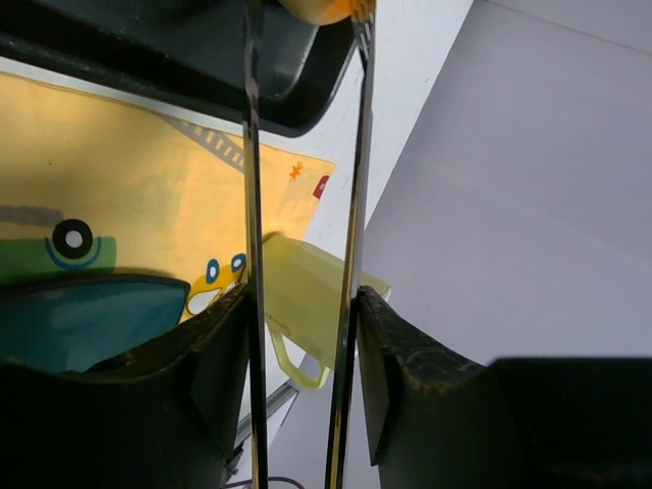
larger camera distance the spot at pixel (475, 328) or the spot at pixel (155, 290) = spot at pixel (475, 328)
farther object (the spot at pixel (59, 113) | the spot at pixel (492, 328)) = spot at pixel (492, 328)
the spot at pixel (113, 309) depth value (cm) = 18.9
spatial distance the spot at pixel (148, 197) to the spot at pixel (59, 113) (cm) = 6.3
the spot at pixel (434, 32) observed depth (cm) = 46.6
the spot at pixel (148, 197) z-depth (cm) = 20.2
